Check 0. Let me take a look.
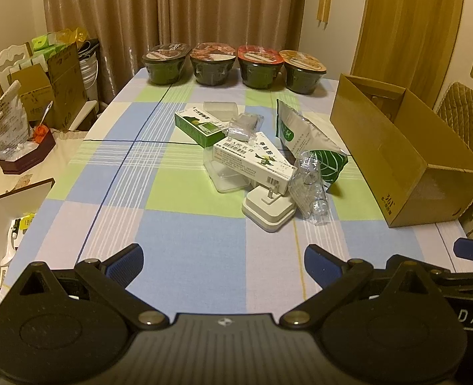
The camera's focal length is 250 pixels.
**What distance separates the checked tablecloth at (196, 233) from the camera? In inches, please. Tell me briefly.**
About 12.9 inches from the camera.

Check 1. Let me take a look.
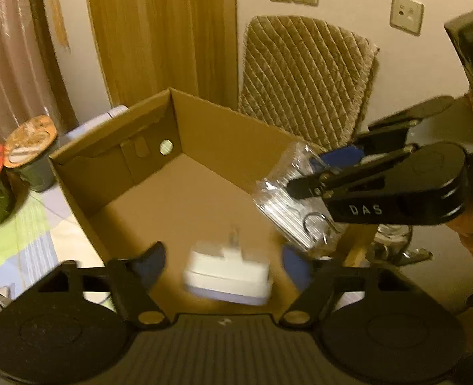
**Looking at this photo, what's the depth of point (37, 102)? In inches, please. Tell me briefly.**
I'd say 37.8 inches.

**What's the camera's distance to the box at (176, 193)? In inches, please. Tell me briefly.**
It's 15.0 inches away.

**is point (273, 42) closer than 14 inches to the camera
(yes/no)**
no

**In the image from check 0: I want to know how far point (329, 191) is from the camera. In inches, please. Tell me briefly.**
Its depth is about 15.8 inches.

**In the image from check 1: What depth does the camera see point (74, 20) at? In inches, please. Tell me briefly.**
Point (74, 20) sits about 19.0 inches away.

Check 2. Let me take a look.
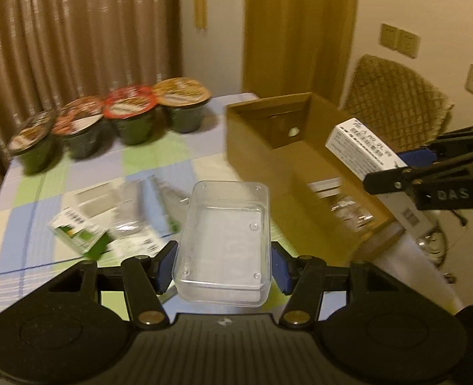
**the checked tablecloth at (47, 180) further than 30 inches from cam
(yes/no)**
no

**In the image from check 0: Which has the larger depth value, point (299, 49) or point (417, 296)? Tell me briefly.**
Point (299, 49), by depth.

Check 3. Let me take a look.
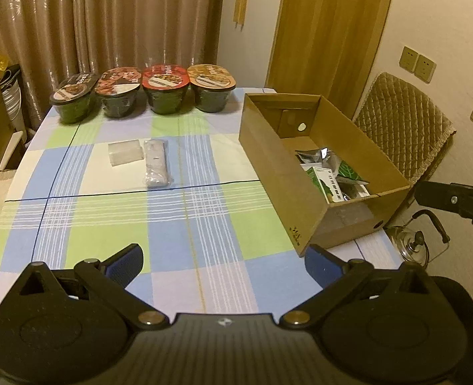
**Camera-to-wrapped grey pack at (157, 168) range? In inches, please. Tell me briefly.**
Around 18.6 inches.

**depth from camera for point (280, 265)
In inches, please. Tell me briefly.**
The camera is 15.2 inches from point (280, 265).

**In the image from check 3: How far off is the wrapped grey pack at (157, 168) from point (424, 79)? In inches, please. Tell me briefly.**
approx 37.5 inches

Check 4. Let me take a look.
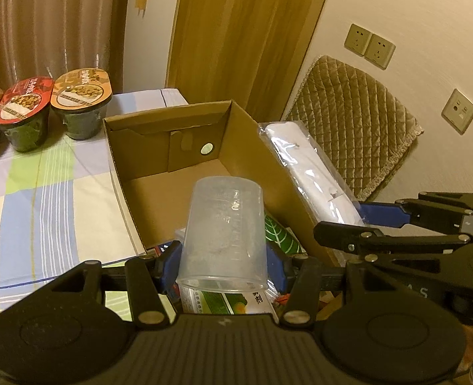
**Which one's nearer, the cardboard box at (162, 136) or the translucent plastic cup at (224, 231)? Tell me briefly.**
That's the translucent plastic cup.

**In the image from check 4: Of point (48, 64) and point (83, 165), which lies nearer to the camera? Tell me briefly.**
Point (83, 165).

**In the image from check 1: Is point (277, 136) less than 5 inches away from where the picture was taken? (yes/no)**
no

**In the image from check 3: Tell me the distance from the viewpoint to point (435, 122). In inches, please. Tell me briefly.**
The camera is 24.3 inches from point (435, 122).

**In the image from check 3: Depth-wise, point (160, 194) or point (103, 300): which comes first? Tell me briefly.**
It looks like point (103, 300) is nearer.

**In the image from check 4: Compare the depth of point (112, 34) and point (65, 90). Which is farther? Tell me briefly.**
Point (112, 34) is farther.

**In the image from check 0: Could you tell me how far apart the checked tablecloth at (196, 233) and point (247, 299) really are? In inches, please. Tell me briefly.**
I'd say 4.3 inches.

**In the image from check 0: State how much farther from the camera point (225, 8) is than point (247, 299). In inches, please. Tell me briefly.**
by 39.1 inches

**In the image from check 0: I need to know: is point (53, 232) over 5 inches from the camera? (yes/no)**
yes

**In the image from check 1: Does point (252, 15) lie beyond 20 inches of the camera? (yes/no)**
yes

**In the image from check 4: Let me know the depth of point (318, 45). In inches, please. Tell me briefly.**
Its depth is about 28.9 inches.

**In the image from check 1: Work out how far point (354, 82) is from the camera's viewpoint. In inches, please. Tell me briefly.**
I'd estimate 21.1 inches.

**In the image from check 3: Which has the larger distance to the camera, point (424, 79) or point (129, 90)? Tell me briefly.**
Point (424, 79), I'd say.

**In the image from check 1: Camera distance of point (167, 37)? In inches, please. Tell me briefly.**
Somewhere near 23.2 inches.

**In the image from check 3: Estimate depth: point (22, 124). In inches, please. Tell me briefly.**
Point (22, 124) sits about 43.9 inches away.

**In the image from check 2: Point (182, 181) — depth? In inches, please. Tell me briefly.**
It's about 18.7 inches away.

